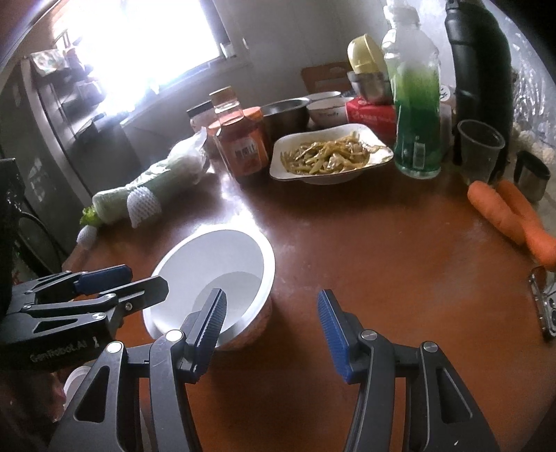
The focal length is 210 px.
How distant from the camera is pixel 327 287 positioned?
6.68 inches

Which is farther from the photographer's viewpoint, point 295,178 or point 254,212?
point 254,212

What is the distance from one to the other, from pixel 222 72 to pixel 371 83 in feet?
3.73

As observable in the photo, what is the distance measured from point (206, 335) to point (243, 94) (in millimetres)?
1354

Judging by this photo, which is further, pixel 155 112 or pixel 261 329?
pixel 155 112

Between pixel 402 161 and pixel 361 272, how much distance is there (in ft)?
0.54

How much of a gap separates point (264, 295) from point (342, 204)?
0.521ft

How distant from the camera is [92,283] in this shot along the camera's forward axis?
0.434ft

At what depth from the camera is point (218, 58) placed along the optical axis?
93.0 cm

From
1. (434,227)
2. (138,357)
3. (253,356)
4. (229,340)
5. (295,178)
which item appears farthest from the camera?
(295,178)

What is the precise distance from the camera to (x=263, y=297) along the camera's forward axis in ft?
0.38

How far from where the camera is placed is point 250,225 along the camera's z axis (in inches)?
10.07

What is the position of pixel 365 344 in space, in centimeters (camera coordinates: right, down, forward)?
(3.5, 4.1, 7.0)

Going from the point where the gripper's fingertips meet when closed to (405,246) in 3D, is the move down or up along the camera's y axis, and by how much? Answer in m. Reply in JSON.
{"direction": "up", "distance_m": 0.029}

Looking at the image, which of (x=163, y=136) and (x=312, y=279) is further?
(x=163, y=136)

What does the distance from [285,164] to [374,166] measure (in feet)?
0.42

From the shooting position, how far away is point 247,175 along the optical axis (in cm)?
30.6

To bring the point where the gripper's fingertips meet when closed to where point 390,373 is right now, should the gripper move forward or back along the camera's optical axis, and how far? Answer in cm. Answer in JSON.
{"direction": "back", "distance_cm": 7.6}

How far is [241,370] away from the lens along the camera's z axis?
0.14m

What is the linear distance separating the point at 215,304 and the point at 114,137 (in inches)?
55.87

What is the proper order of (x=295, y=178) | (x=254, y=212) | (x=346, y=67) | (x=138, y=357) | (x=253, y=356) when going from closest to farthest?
(x=138, y=357), (x=253, y=356), (x=295, y=178), (x=254, y=212), (x=346, y=67)

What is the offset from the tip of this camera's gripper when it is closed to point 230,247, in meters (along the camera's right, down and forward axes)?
(-0.038, -0.028, 0.050)

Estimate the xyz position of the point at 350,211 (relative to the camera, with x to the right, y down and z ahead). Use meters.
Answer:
(0.083, -0.028, 0.222)

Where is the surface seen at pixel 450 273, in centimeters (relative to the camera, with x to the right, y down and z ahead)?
(15.0, 3.0, 13.4)

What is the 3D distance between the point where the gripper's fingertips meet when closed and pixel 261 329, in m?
0.04

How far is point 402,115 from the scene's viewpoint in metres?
0.19

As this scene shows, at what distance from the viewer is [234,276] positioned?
7.61 inches
